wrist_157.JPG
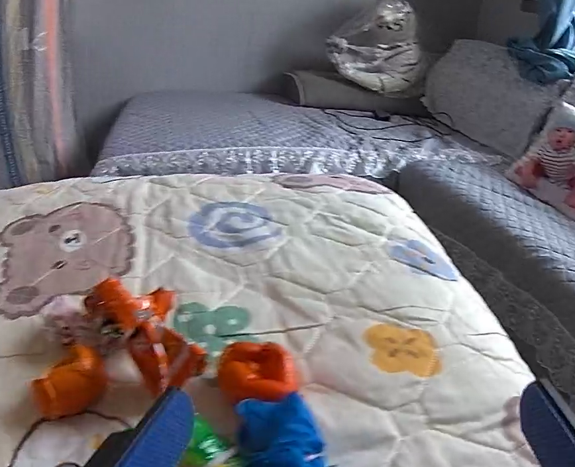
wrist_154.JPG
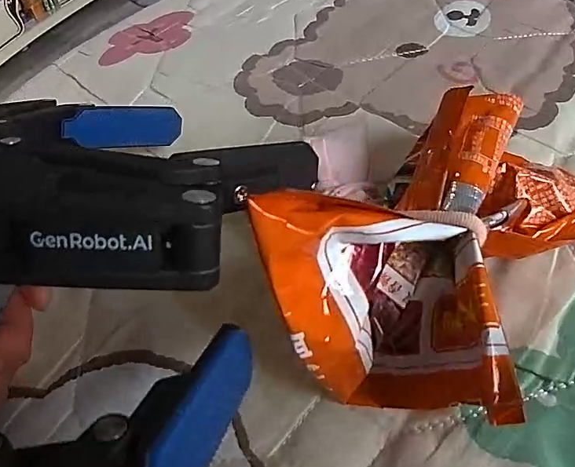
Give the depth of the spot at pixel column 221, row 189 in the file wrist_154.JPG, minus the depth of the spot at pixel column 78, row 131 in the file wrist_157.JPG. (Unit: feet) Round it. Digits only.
-4

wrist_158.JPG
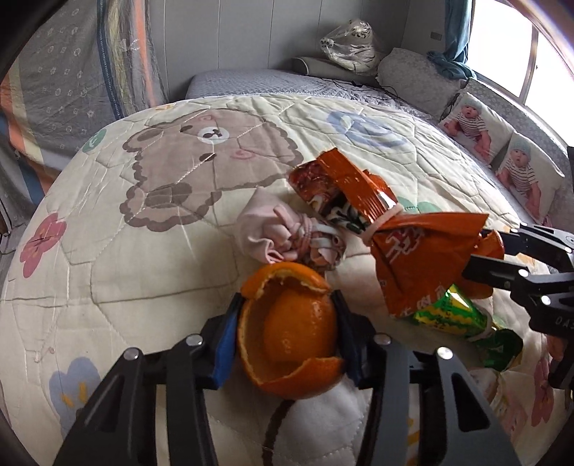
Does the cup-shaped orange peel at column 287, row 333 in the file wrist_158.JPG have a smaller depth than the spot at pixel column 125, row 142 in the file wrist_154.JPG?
yes

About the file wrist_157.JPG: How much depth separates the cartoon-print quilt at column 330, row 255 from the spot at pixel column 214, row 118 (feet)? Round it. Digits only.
3

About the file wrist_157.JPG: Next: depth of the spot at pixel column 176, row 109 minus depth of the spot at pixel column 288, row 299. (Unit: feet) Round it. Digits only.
4

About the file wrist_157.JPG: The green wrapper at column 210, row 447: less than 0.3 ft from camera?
no

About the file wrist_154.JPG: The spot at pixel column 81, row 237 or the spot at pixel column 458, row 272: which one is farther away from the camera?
spot at pixel column 458, row 272

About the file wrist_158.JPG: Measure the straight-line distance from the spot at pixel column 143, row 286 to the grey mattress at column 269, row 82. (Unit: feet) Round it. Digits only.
4

